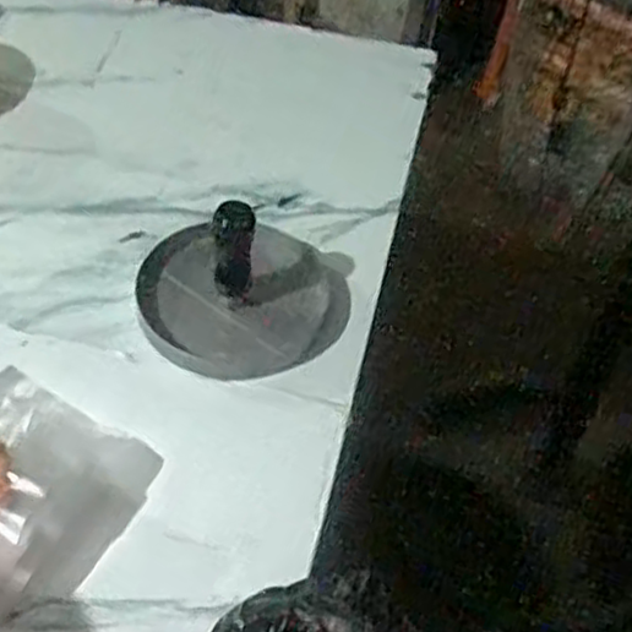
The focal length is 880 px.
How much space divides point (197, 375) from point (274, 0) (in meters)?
1.453

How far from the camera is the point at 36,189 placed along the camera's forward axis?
56.2 centimetres

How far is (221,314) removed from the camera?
50.5 centimetres

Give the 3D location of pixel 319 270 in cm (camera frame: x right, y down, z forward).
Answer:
(0.1, -2.7, 53.9)

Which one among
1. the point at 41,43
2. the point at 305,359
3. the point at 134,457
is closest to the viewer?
the point at 134,457

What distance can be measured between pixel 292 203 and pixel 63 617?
30.1cm

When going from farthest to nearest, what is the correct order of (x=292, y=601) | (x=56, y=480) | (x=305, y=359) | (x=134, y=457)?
(x=305, y=359) > (x=134, y=457) > (x=56, y=480) > (x=292, y=601)

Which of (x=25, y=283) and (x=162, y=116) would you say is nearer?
(x=25, y=283)

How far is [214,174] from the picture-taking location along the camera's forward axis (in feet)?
1.910

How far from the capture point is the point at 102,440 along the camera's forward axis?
1.464 ft

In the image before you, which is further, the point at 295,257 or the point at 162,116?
the point at 162,116

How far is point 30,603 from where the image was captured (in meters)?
0.382

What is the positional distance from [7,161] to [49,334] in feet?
0.502

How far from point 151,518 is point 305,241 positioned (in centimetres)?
20.9

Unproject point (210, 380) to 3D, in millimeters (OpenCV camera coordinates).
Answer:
(-58, 35, 476)

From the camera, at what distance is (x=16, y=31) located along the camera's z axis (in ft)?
2.216

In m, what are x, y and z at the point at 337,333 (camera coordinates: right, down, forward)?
(0.012, 0.011, 0.512)

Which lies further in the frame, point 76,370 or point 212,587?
point 76,370

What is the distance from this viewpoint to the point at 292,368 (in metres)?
0.495

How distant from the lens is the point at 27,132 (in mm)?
603

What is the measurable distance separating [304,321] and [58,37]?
0.324m

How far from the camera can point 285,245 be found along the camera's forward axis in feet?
1.786

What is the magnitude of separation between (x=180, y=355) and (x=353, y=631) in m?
0.214
